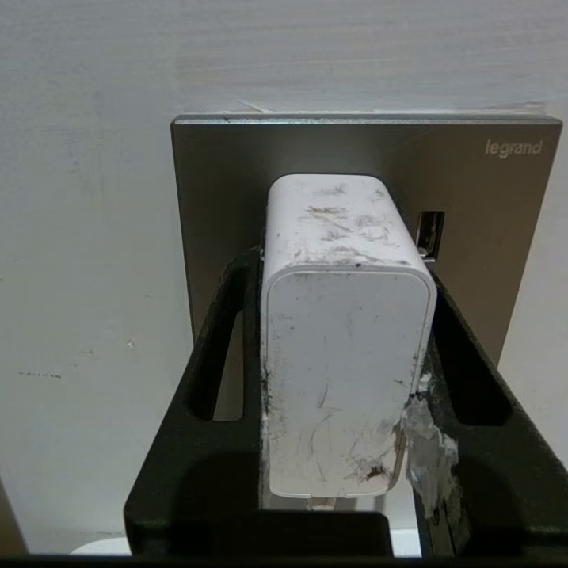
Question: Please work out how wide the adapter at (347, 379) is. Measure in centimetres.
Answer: Roughly 3.0 centimetres

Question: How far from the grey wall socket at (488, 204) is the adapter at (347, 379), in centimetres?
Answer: Roughly 5.9 centimetres

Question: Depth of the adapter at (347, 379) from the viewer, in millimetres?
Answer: Roughly 98 millimetres

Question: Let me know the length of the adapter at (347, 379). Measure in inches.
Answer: Roughly 2.8 inches

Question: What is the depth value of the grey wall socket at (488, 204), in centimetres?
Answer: Roughly 12.4 centimetres

